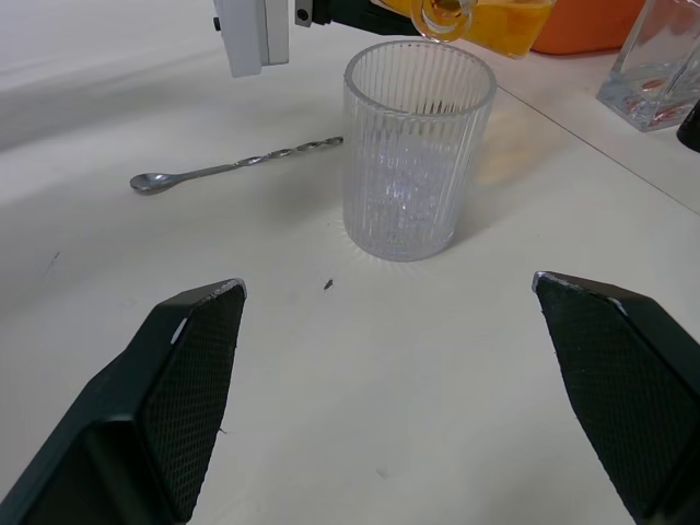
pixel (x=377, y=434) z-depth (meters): 0.184
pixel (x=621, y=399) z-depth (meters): 0.072
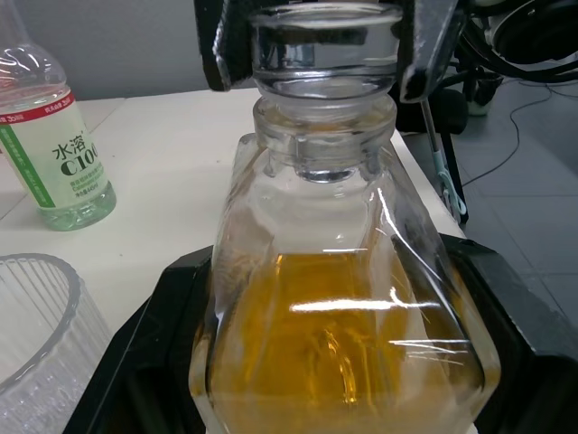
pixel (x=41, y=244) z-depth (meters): 0.287
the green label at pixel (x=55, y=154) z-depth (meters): 0.267
